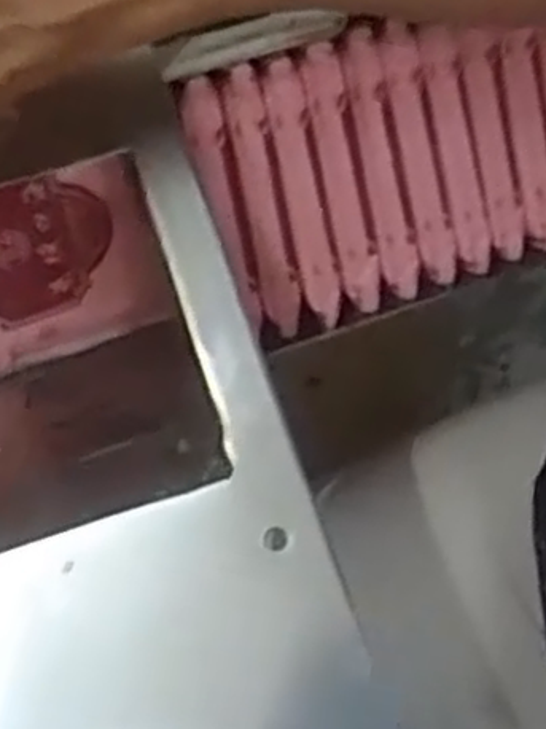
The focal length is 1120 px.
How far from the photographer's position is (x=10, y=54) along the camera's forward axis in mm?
345

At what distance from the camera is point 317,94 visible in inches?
17.90

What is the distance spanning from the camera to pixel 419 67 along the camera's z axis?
464 millimetres

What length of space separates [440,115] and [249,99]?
85mm

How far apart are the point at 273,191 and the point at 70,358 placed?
0.138m

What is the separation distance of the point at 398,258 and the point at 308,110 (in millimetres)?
76

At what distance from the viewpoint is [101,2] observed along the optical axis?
343 mm

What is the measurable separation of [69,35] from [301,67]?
0.133 meters

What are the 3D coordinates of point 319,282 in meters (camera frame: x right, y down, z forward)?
(0.020, -0.036, 0.484)

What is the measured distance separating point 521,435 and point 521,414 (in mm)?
17

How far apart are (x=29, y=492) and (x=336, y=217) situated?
16.8cm

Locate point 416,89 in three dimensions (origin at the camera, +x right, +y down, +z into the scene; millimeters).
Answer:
(61, -117, 468)

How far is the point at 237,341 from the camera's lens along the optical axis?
38.5 centimetres

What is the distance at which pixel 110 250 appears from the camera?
529 mm

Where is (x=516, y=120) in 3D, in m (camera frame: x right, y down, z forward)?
(0.106, -0.106, 0.481)

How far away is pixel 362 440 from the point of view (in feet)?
3.653

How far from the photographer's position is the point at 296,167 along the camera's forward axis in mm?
467

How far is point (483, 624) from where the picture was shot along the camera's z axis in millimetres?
507
